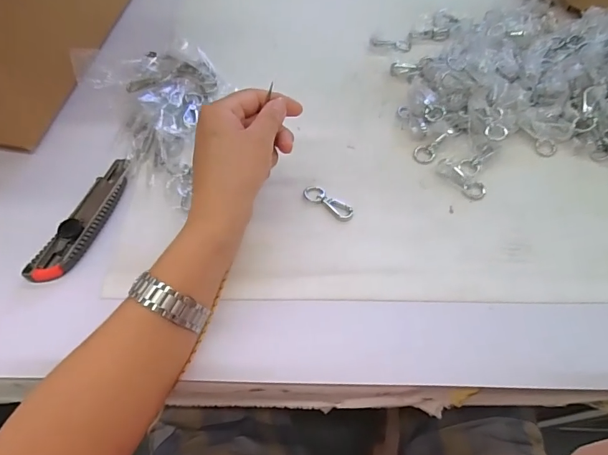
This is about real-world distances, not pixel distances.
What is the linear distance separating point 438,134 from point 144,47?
1.299ft

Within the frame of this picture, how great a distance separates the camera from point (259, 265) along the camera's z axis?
40.2 cm

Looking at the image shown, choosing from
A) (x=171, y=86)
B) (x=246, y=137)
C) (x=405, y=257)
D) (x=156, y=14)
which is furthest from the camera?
(x=156, y=14)

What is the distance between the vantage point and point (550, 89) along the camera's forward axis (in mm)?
481

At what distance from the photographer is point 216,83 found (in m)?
0.521

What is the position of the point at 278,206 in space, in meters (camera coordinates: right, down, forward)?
(-0.026, -0.022, 0.428)

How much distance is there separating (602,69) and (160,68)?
0.527m

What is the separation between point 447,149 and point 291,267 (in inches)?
8.73

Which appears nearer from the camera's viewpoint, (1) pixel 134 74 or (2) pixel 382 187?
(2) pixel 382 187

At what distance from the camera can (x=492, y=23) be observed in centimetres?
55.9

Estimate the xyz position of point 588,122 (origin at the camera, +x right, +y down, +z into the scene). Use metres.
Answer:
(0.321, -0.118, 0.462)

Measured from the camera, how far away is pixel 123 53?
0.538 m

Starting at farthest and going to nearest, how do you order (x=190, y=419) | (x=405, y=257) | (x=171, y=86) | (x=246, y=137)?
(x=171, y=86), (x=190, y=419), (x=405, y=257), (x=246, y=137)

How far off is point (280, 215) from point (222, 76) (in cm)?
22.5

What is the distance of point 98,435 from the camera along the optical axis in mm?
279

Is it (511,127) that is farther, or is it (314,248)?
(511,127)

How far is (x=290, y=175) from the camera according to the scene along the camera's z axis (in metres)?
0.450

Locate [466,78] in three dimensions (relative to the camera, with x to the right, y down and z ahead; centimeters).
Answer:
(18.0, -16.5, 45.6)

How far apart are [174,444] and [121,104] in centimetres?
40.3

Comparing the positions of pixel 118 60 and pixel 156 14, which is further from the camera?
pixel 156 14

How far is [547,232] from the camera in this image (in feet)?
1.311

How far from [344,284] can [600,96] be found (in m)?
0.360

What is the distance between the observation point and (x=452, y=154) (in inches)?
18.04
